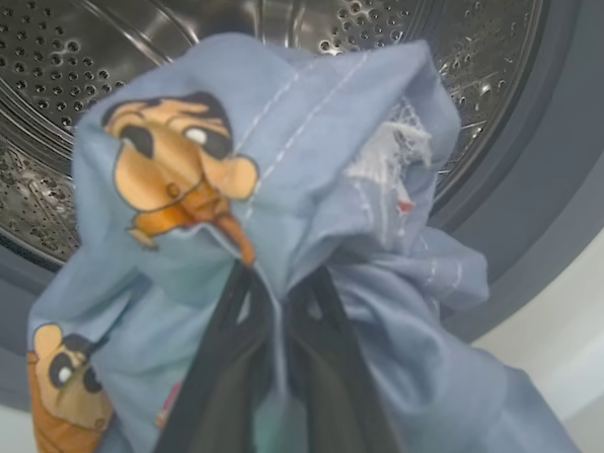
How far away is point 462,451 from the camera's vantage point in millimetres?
112

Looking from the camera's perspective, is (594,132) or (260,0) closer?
(594,132)

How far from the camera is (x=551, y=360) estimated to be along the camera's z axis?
0.914 ft

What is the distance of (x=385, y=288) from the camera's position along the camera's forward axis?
10.0 cm

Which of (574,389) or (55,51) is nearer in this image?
(574,389)

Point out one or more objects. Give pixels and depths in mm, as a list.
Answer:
- drum (49, 34): 422 mm

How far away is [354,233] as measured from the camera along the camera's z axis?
0.09 m

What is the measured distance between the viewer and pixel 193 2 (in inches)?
16.68

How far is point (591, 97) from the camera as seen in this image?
8.10 inches

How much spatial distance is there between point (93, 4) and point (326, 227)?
423mm

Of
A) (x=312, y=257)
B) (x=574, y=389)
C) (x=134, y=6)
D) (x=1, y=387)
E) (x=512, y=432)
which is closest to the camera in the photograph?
(x=312, y=257)

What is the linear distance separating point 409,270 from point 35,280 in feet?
0.70

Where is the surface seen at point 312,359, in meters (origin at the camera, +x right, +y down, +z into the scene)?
(0.001, 0.019, 0.074)

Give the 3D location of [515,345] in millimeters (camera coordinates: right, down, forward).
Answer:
(109, 60, 267)

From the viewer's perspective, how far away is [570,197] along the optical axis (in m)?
0.22

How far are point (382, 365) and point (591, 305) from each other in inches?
8.15

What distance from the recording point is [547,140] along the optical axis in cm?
23.2

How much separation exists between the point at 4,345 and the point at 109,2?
329 mm
